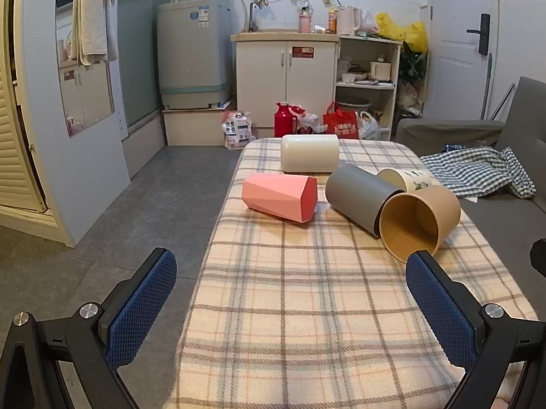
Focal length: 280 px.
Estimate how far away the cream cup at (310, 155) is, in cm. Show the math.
True size ≈ 10.6 cm
Edges: (280, 155), (340, 155)
Size in pixels = 340 − 280 = 60 px
Distance from the camera = focal length × true size ÷ size in pixels = 280 × 10.6 ÷ 60 = 49.5 cm
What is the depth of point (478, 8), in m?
1.199
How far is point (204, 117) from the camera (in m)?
1.936
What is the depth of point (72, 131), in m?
0.956
